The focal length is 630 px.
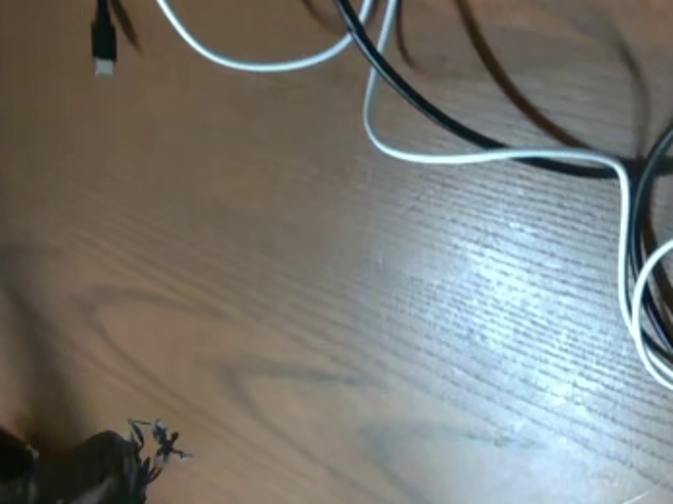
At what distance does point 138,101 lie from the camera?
33.8 centimetres

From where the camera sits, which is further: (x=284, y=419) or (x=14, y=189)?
(x=14, y=189)

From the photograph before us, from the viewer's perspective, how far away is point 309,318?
13.01 inches

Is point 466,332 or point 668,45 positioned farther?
point 466,332

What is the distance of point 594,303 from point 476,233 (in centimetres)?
5.7

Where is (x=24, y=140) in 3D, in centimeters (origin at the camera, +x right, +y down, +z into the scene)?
(-17.8, -6.5, 39.7)

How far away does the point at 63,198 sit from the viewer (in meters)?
0.397

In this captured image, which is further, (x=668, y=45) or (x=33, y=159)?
(x=33, y=159)

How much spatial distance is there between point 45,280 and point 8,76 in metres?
0.128

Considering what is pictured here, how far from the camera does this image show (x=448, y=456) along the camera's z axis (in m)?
0.314

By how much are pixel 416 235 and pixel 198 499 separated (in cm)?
26.9

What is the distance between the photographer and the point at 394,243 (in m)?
0.286

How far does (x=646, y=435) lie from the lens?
0.253 meters

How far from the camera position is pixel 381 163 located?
0.276 meters

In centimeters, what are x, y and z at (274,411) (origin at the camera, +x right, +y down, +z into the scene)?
(-3.4, 9.1, 36.9)

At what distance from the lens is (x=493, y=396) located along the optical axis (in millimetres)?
287

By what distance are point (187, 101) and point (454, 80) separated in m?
0.140

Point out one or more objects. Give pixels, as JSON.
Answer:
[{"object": "white cable", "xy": [623, 218]}]
